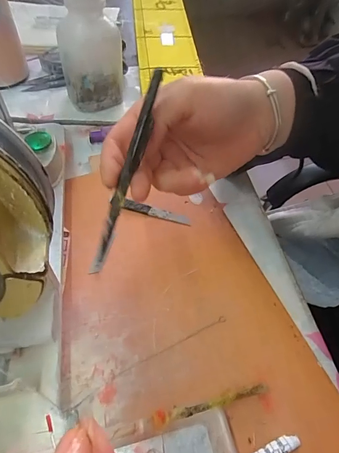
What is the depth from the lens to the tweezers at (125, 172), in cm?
22.1
